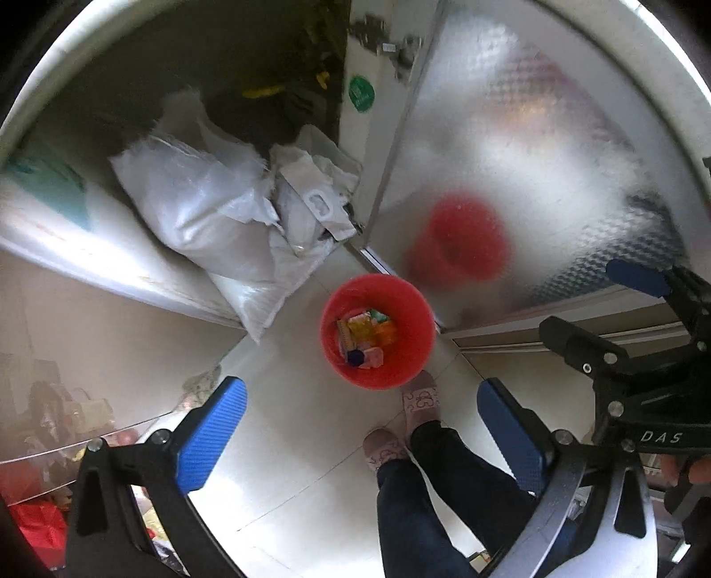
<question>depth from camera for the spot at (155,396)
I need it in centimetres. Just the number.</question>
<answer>45.1</answer>
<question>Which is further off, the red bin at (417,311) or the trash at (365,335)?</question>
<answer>trash</answer>
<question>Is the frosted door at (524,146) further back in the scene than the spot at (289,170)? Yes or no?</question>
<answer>no</answer>
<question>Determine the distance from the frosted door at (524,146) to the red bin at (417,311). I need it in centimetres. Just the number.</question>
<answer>41.2</answer>
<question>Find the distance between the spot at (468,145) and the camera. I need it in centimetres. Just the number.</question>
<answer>23.8</answer>
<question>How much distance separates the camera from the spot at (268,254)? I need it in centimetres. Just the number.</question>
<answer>54.7</answer>
